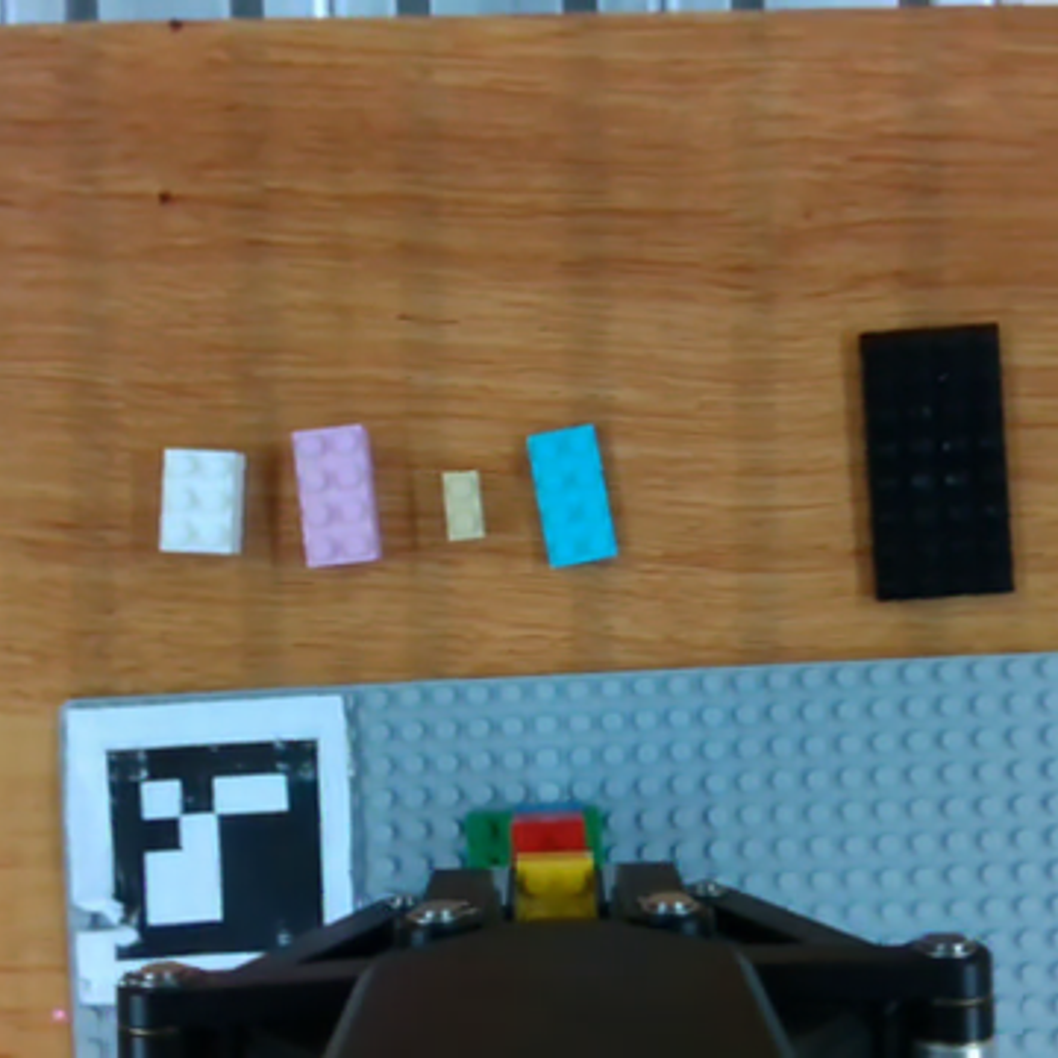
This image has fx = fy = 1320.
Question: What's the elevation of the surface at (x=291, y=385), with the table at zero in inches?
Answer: 0.0

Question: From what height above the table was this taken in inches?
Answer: 12.5

